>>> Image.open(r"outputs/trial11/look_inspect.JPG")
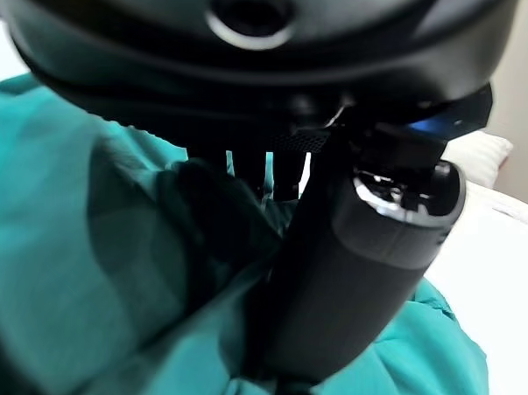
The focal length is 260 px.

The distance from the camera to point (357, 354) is 0.08 m.
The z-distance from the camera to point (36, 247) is 0.09 m.
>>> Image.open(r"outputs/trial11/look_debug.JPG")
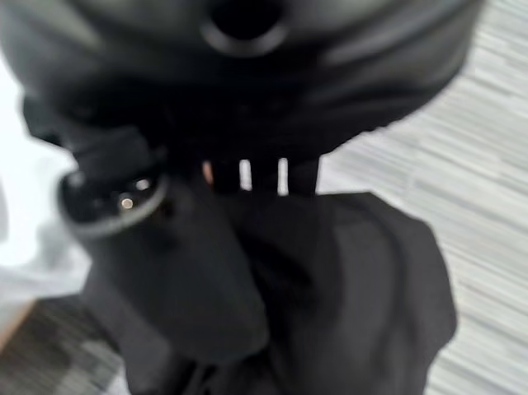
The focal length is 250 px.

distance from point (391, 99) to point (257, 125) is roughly 0.03 m
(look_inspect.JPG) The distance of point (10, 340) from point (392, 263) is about 0.11 m.
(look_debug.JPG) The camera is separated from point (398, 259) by 0.09 m.
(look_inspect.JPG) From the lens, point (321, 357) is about 0.08 m away.
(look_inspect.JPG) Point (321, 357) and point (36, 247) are 0.10 m apart.
